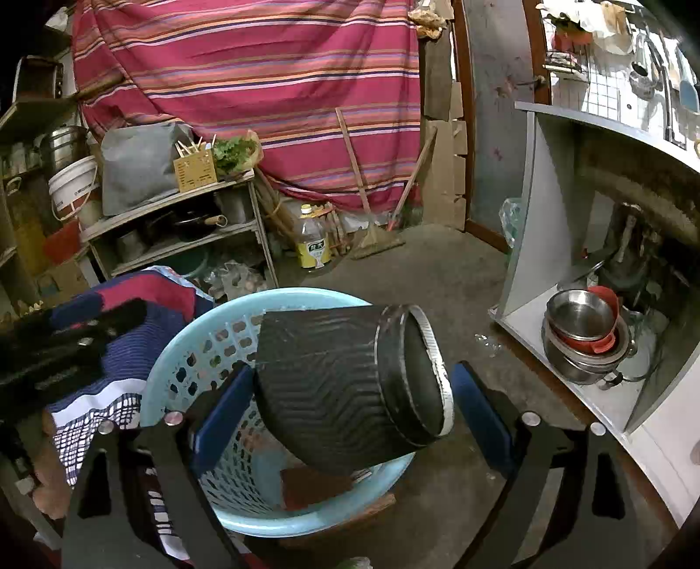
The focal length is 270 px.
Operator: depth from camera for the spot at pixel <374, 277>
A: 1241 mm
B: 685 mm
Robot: A
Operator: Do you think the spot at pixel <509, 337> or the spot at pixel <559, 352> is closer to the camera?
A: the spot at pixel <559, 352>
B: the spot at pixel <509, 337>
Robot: A
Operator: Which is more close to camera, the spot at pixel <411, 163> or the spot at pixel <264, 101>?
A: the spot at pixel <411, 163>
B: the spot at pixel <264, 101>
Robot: B
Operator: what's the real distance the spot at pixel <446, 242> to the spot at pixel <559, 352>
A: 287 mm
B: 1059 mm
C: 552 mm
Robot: B
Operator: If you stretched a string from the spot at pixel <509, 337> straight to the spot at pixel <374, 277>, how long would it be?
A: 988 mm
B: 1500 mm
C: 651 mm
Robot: C
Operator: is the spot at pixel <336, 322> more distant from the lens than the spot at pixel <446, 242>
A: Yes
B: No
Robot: B
